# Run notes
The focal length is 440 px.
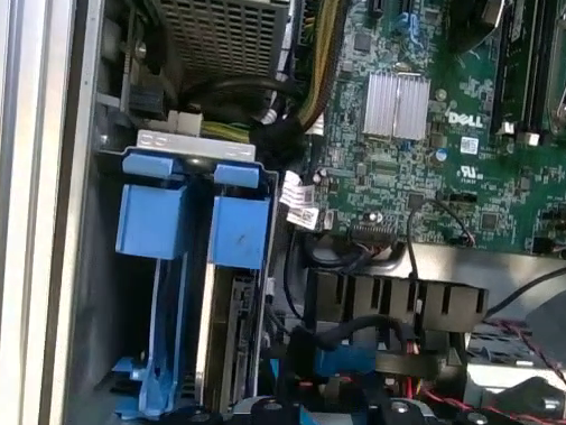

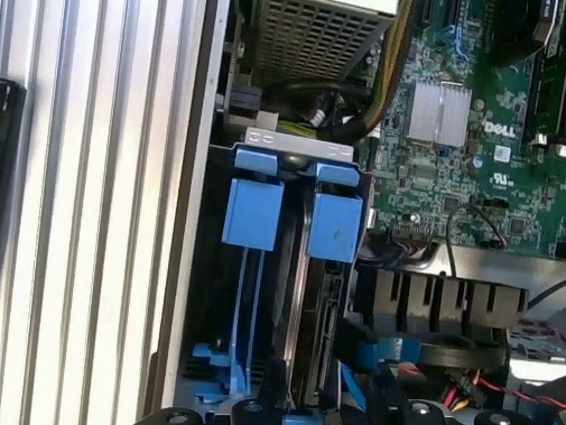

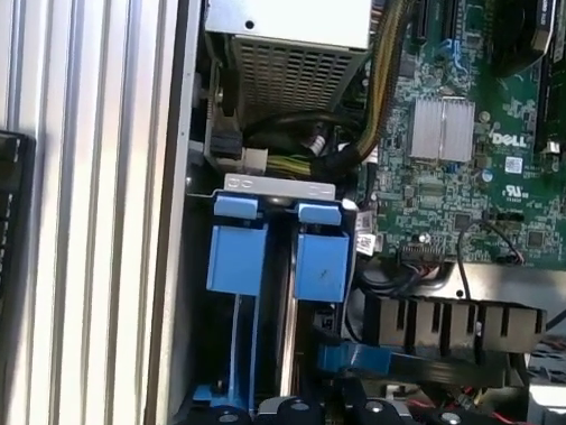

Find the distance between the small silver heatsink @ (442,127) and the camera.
31.4 cm
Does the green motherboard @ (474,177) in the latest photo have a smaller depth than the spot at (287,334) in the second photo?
no
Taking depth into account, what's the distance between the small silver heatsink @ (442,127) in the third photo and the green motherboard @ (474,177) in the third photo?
4.6 cm
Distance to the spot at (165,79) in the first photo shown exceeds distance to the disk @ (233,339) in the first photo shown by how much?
3.6 cm
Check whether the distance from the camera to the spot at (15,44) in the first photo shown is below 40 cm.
yes
